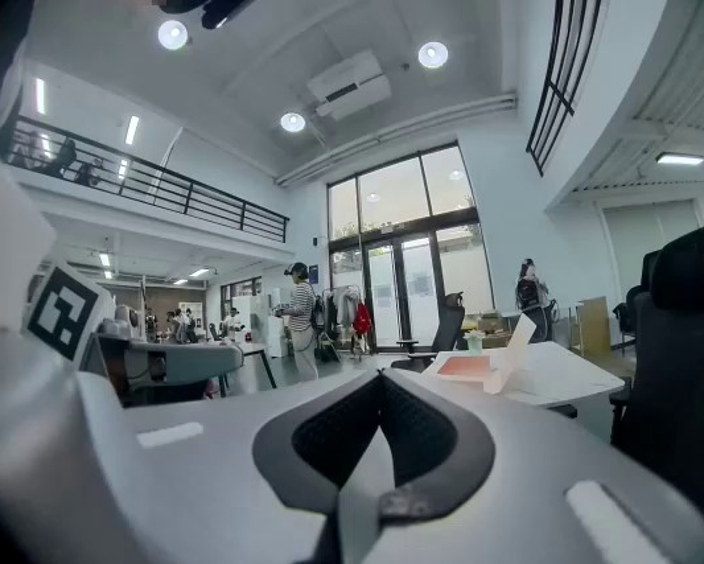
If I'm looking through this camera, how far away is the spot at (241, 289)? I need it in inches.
approx. 259 inches

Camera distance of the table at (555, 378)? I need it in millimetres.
approx. 441 millimetres

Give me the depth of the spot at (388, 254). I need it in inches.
approx. 161 inches

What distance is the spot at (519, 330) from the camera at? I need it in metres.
approx. 0.59 metres

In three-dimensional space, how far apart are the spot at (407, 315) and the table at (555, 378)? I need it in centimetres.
approx. 342 centimetres

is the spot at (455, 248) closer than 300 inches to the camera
yes

